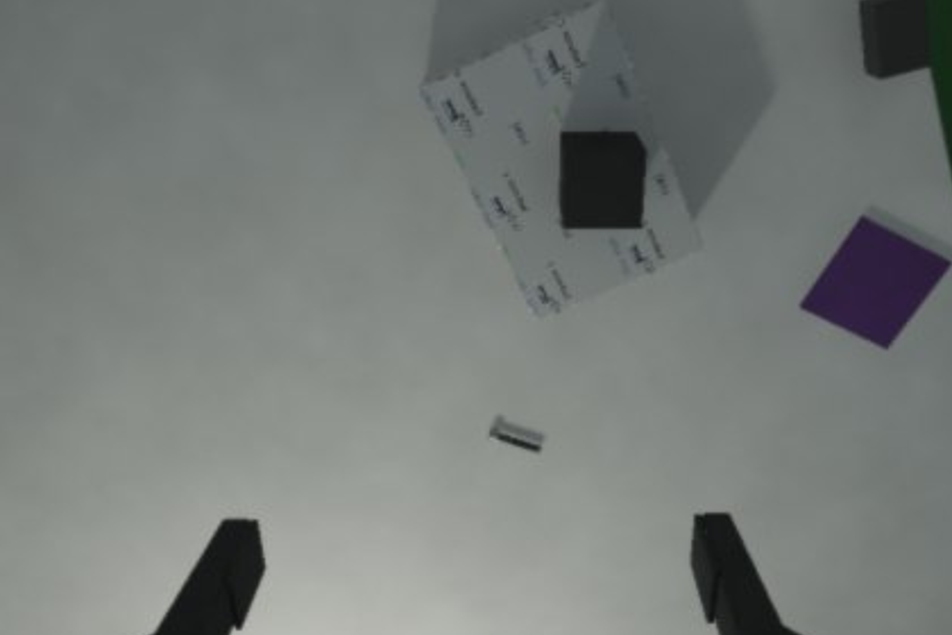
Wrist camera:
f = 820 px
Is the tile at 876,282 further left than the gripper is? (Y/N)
N
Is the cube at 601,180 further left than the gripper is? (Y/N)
N
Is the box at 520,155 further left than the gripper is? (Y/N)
N
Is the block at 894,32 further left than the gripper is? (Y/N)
N
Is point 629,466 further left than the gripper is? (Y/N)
N
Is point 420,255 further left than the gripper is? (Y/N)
Y
